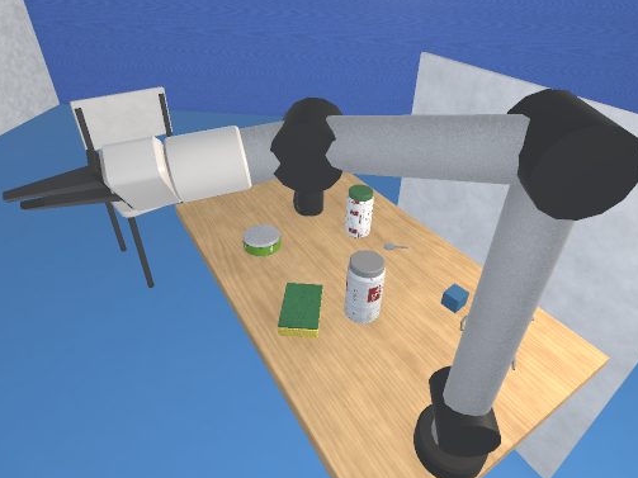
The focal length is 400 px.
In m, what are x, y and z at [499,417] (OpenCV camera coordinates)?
(0.275, 0.271, 0.606)

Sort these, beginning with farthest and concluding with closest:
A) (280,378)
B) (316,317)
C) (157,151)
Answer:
(316,317)
(280,378)
(157,151)

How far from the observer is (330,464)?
55.5cm

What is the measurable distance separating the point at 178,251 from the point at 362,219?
1.658 m

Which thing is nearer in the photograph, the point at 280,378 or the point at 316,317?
the point at 280,378

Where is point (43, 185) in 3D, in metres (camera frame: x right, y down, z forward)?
(-0.241, -0.047, 0.358)

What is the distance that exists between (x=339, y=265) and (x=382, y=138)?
1.821 feet

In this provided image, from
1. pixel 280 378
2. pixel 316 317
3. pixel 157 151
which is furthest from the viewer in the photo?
pixel 316 317

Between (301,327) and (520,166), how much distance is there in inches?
19.77

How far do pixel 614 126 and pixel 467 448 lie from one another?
16.24 inches

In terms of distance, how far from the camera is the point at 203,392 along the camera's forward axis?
162.2cm

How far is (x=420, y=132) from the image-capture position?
32.7 centimetres

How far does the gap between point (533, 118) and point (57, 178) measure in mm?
399

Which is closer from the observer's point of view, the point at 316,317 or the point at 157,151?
the point at 157,151

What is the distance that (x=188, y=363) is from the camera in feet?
5.666

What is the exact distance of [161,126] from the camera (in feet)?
6.891

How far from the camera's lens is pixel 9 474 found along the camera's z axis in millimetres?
1391

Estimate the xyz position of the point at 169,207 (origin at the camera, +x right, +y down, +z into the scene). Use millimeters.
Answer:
(-988, -215, 2674)

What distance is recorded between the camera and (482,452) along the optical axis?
0.495 m

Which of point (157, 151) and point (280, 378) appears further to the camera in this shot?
point (280, 378)

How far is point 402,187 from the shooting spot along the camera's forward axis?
152.2 centimetres

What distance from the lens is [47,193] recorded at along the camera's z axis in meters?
0.361

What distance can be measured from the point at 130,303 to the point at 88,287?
0.889 ft
